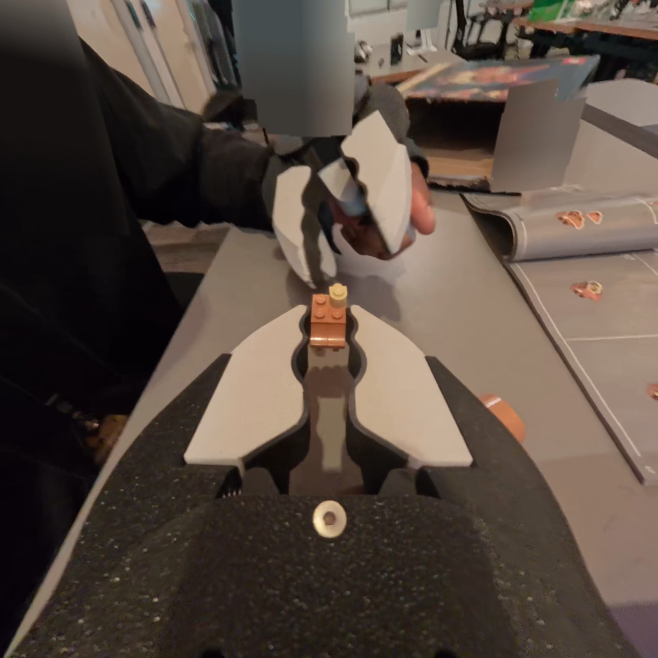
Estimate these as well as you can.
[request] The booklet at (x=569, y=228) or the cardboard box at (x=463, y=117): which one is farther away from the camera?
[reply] The cardboard box
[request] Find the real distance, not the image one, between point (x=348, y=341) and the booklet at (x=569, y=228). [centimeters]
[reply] Around 24.6 cm
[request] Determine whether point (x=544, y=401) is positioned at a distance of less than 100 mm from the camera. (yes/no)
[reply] No
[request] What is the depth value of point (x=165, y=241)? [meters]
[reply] Around 1.962 m
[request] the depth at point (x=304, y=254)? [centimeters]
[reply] Around 14.2 cm
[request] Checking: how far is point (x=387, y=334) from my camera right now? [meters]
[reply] Around 0.105 m
